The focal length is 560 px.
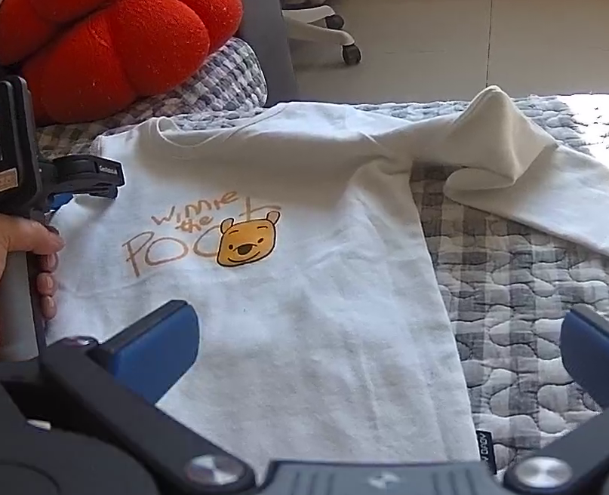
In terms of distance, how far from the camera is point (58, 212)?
0.488 metres

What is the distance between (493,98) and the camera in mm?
369

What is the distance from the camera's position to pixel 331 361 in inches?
12.28

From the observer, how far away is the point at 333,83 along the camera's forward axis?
1.549 m

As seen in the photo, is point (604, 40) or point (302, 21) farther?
point (302, 21)

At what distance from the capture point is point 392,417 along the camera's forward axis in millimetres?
276

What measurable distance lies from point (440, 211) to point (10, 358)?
315 mm

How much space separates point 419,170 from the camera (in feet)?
1.383

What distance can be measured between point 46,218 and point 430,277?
0.279 meters

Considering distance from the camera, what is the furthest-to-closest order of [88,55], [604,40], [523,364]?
[604,40], [88,55], [523,364]

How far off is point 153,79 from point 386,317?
0.477 m

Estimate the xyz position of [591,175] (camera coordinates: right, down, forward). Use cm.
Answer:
(21.8, -5.1, 38.6)

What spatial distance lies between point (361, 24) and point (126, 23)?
1.374 meters

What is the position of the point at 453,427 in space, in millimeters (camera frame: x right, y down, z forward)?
(71, 92, 264)

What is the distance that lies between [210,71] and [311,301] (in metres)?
0.554

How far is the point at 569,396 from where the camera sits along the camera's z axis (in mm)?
264

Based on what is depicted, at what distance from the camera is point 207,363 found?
333mm

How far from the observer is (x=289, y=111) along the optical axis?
0.510 metres

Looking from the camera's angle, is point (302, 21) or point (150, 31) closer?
point (150, 31)

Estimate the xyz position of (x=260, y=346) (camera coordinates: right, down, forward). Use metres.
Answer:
(-0.027, 0.059, 0.333)

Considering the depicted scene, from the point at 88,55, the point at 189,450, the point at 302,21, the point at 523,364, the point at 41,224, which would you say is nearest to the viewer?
the point at 189,450

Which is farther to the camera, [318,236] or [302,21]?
[302,21]

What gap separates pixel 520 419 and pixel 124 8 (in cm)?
65.4
